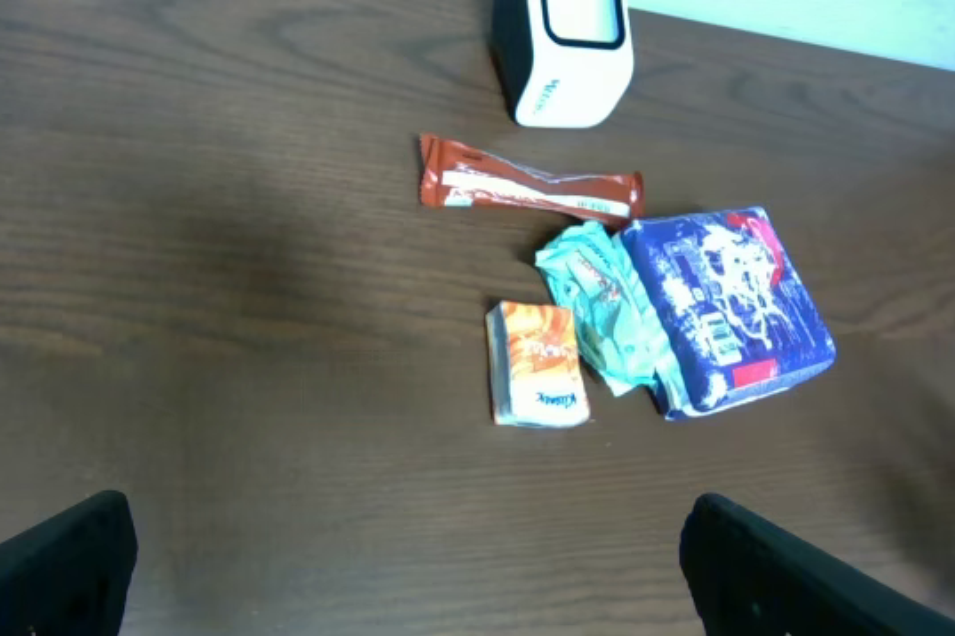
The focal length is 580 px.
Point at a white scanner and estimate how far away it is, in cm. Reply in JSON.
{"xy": [559, 38], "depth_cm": 40.5}
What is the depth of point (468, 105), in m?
0.45
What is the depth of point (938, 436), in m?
0.46
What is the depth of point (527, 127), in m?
0.46
